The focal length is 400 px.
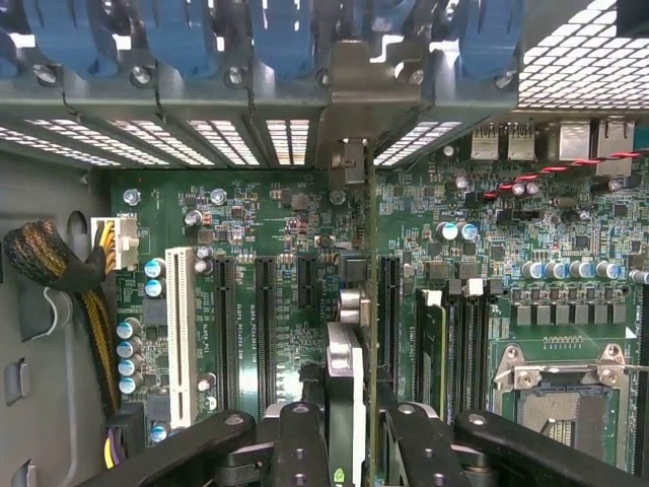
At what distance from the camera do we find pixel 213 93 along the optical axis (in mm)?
88

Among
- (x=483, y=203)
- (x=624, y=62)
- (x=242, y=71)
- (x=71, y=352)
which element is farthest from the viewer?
(x=483, y=203)

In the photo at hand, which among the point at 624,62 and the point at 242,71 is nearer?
the point at 242,71

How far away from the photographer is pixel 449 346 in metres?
0.204

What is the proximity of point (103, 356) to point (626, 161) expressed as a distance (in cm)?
25.5

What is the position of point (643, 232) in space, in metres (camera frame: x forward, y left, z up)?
(0.209, -0.169, 0.008)

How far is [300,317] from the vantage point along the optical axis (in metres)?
0.201

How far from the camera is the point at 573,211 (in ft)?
0.662

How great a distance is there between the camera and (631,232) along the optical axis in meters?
0.208

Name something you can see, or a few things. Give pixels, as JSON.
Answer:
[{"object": "gpu", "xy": [350, 335]}]

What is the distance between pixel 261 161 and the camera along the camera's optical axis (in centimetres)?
17.4

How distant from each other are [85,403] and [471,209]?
0.206m

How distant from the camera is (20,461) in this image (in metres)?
0.140

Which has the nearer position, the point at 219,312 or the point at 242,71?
the point at 242,71

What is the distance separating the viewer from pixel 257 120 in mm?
103

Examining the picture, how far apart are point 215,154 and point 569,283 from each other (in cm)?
18.7

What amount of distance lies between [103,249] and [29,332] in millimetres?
39

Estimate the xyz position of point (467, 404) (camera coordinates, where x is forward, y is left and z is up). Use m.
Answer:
(0.207, -0.075, -0.081)
